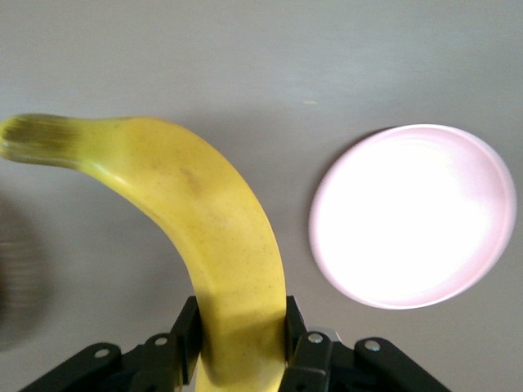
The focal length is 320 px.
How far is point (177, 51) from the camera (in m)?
0.30
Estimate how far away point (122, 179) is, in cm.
11.0
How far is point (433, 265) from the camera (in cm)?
34.0
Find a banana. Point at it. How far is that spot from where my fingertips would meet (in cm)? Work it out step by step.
Where the fingertips would meet: at (242, 312), depth ≈ 16.4 cm
Banana: at (149, 159), depth ≈ 11.3 cm
Forward = object depth − fingertip depth = 11.3 − 16.4 = -5.1 cm
Right of the fingertips ≈ -3.0 cm
Down from the fingertips ≈ -7.3 cm
Straight-line distance = √(forward² + right² + down²) = √((-5.1)² + (-3.0)² + (-7.3)²) = 9.4 cm
